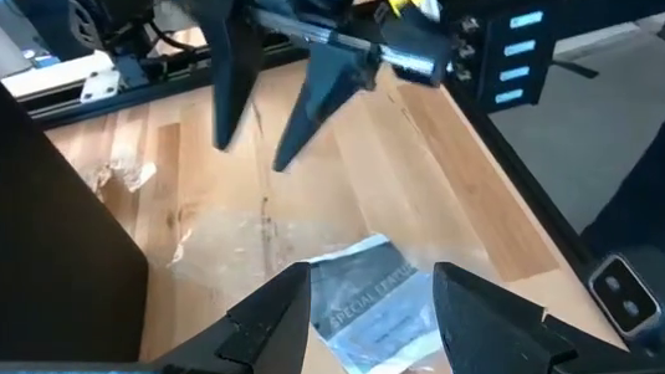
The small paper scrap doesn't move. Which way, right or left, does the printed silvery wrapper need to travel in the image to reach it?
Left
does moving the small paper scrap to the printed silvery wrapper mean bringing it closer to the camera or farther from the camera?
Closer
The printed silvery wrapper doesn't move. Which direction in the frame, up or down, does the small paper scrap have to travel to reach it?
Down
